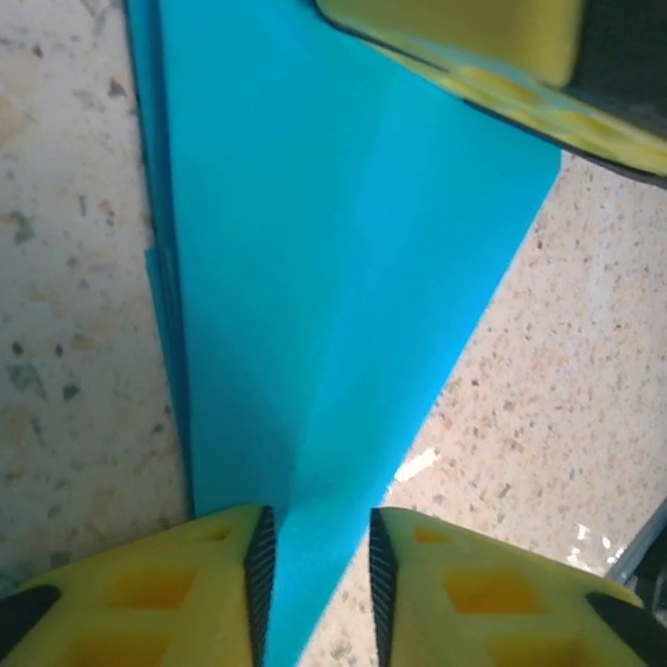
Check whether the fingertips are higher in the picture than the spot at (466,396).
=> no
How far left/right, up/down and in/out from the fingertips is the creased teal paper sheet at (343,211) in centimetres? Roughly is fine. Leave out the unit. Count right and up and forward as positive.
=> [0, 5, 2]
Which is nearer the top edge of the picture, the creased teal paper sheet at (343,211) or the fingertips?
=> the creased teal paper sheet at (343,211)
